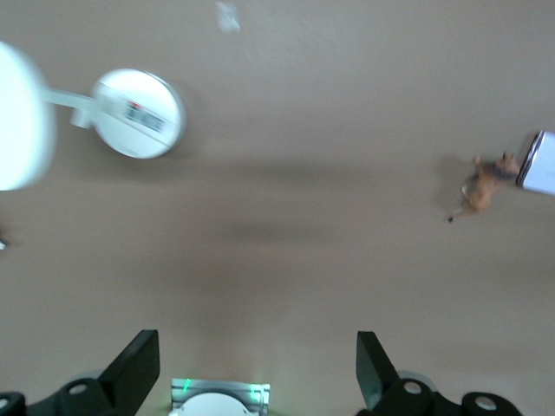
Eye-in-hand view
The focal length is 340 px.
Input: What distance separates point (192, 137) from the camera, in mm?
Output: 504 millimetres
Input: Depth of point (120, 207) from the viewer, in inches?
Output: 21.2 inches
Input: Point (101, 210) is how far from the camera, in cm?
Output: 54.1 centimetres
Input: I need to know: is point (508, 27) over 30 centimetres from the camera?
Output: yep
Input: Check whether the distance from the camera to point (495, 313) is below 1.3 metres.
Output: yep
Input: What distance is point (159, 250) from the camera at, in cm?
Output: 56.7 centimetres
